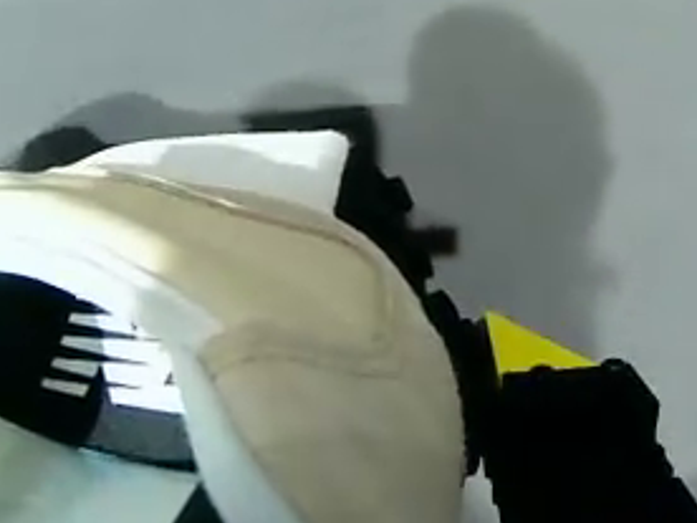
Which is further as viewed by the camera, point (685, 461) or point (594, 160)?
point (685, 461)

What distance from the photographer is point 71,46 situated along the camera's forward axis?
0.280 metres

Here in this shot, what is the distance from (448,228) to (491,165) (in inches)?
1.62

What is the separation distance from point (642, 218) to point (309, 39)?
21.1 centimetres

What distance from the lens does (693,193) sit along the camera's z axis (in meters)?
0.263

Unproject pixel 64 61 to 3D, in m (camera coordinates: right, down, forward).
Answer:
(-0.182, -0.107, 0.283)

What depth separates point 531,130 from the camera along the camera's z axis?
0.864 ft

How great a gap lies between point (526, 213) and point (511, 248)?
0.021 metres

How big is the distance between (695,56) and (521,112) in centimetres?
11.2

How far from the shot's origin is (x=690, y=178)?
26.0 cm

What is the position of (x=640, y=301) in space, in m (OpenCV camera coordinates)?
(0.170, 0.032, 0.286)

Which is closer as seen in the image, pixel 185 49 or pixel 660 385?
pixel 185 49

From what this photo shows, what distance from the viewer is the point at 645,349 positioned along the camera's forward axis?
0.296 metres

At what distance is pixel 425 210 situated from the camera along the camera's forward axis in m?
0.283

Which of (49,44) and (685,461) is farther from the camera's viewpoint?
(685,461)

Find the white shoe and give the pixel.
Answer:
(180, 380)

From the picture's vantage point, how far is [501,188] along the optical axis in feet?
0.902

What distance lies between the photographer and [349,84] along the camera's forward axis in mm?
268
